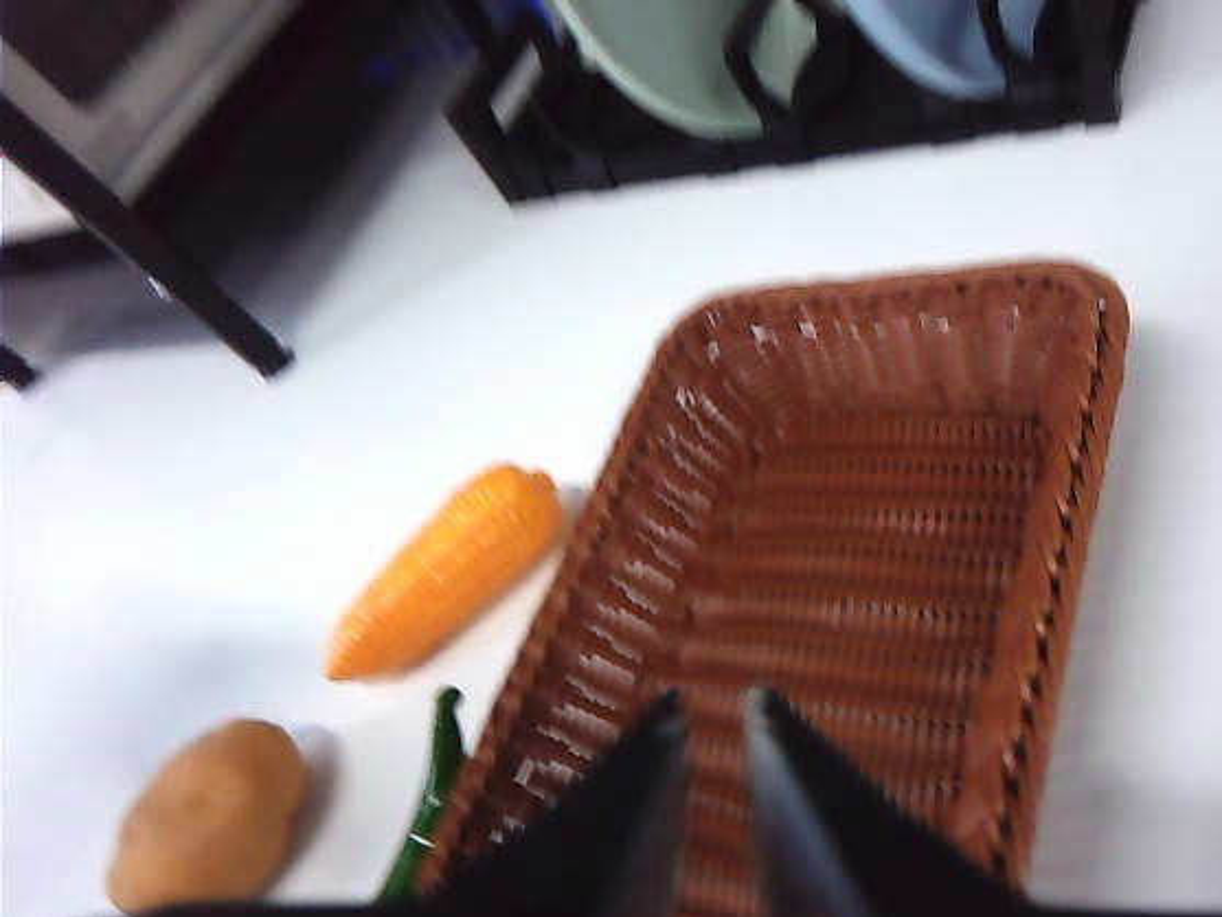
**Quick one: is the corn under 0.1m wide? True or false?**
True

**The corn — how long is it, in m? Leave out the unit.**
0.134

**How far does the corn lie from the point of view of this shot, in m? Leave out the unit.**
0.444

**Find the depth of the basket. (Unit: m) Leave out the unit.**
0.390

